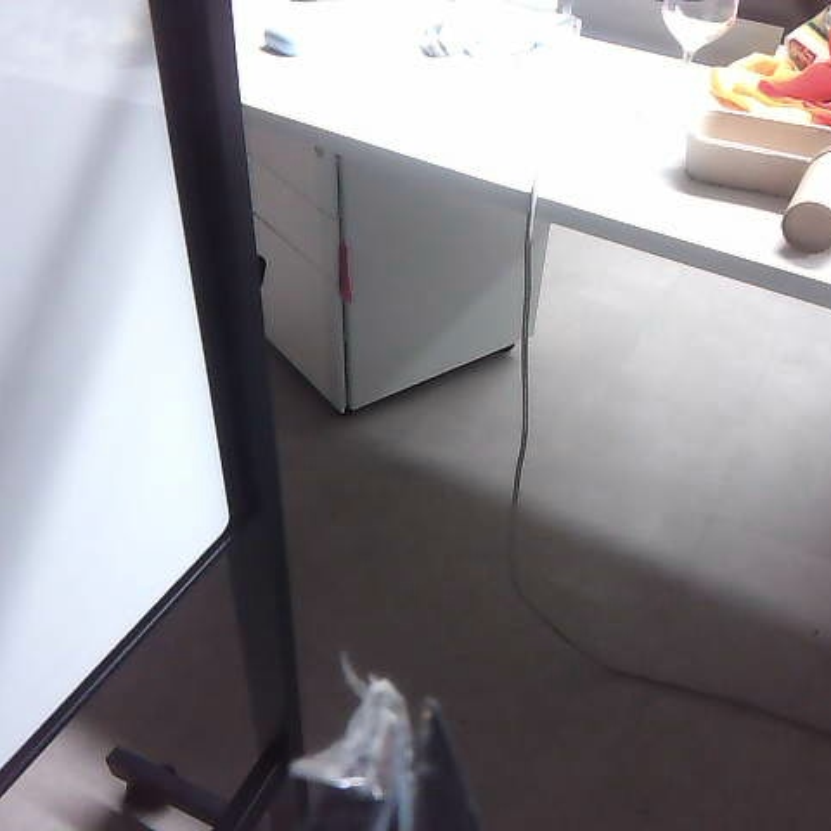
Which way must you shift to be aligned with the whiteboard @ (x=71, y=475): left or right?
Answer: Left
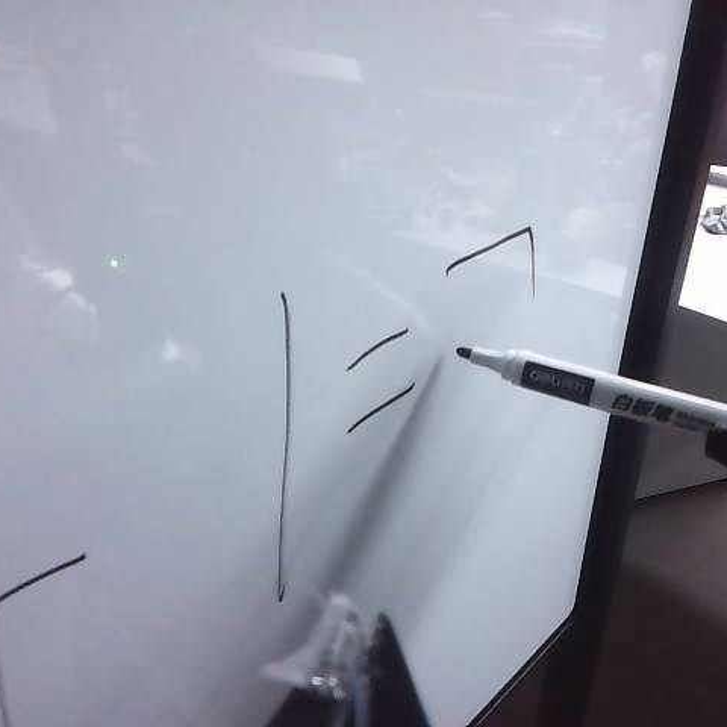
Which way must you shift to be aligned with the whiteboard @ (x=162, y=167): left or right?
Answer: Left
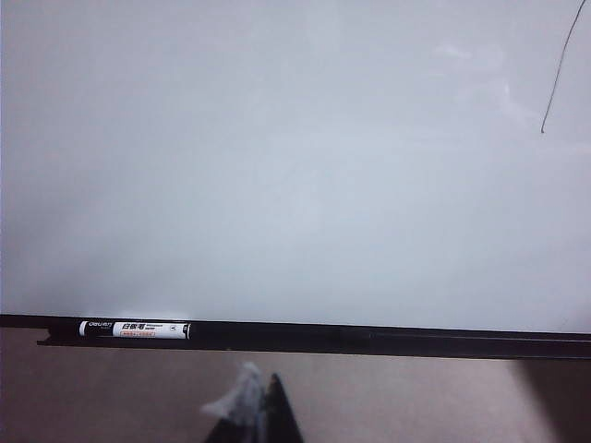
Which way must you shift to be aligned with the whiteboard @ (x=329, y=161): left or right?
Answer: Right
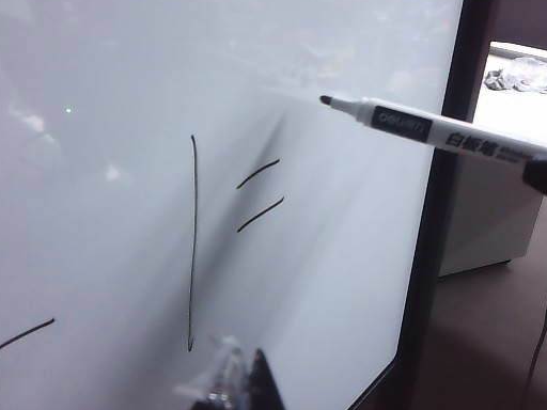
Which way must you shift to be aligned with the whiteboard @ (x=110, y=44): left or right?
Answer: Left
